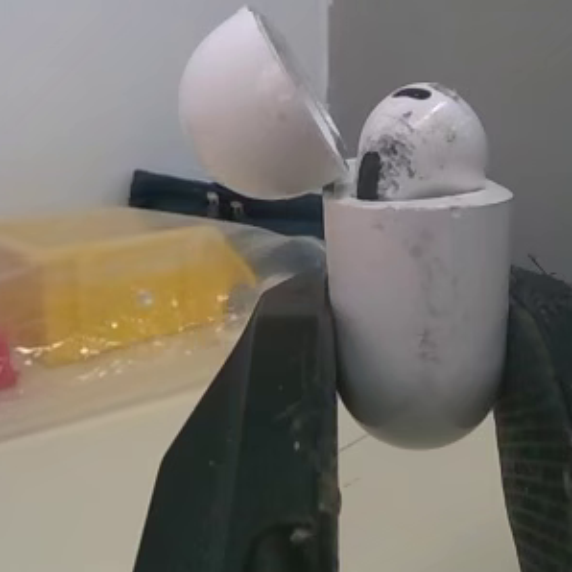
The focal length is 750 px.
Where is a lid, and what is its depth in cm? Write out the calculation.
Pixel: (263, 139)
Edges: (204, 42), (299, 193)
Span in pixels = √((299 - 204)² + (193 - 42)²) = 178 px
True span ≈ 2.0 cm
Depth = focal length · true span / span in pixels = 750 · 2.0 / 178 = 8.4 cm
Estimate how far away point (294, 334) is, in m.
0.077
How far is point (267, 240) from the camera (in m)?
0.586
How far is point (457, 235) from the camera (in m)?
0.075
